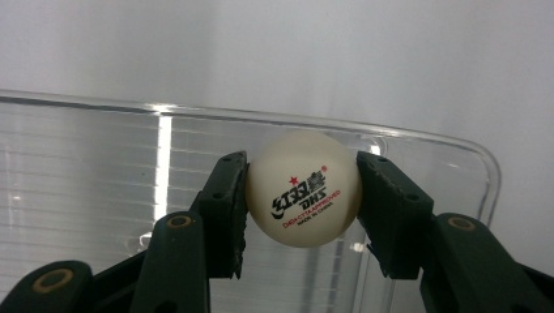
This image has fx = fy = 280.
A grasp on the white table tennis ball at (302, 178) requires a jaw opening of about 37 millimeters.
